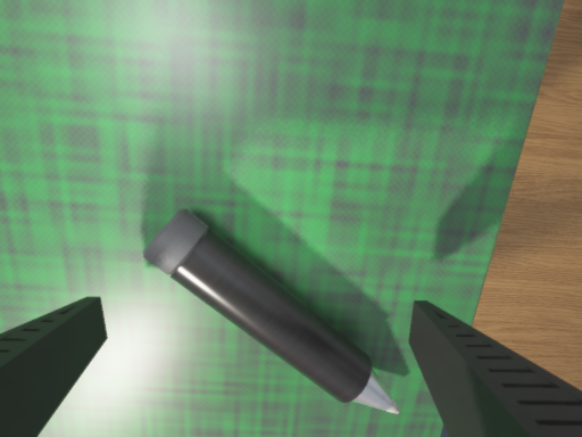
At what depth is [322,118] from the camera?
0.096 m

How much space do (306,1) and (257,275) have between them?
3.00 inches

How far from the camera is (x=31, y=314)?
0.113 m

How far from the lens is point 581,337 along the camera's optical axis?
3.760 ft

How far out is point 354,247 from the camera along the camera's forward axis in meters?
0.109

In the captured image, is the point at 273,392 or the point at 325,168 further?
the point at 273,392

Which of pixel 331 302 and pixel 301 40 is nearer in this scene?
pixel 301 40

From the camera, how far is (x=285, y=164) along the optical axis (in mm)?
100

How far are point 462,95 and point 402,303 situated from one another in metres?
0.069

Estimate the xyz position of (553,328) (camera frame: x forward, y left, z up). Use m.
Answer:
(1.132, -0.899, -0.376)

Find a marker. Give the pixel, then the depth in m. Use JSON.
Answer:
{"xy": [265, 311], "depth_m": 0.095}

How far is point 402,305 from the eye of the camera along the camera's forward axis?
0.379 feet

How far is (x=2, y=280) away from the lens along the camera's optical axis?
4.30 inches

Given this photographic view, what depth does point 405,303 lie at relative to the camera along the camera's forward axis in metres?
0.115

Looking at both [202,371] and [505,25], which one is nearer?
[505,25]

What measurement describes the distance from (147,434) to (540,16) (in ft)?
0.629

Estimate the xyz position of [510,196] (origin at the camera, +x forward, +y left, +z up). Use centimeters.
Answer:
(98.8, -65.9, 6.6)

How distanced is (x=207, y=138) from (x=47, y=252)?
0.065 meters
